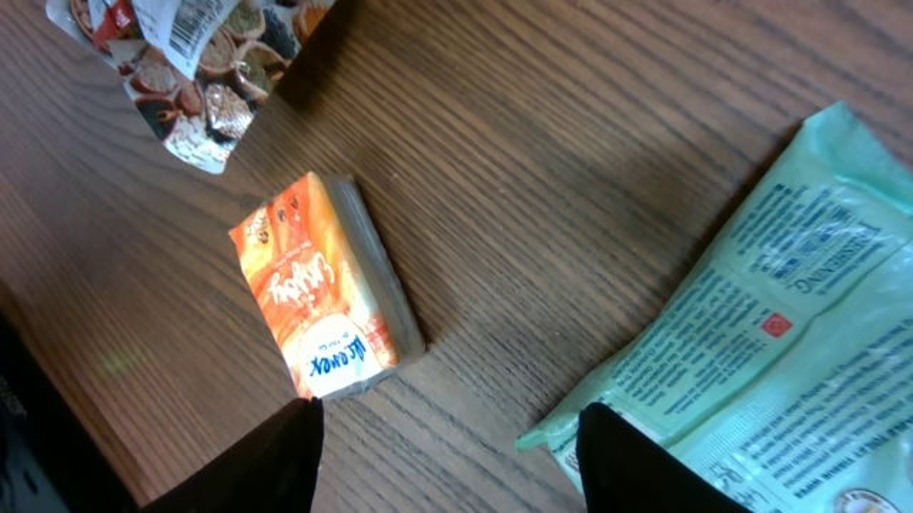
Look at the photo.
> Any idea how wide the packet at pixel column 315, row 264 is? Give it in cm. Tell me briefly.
The width across the packet at pixel column 315, row 264 works out to 5.2 cm.
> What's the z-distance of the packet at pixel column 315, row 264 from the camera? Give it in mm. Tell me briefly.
The depth of the packet at pixel column 315, row 264 is 164 mm.
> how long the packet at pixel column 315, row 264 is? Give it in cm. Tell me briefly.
In real life, the packet at pixel column 315, row 264 is about 7.6 cm long.
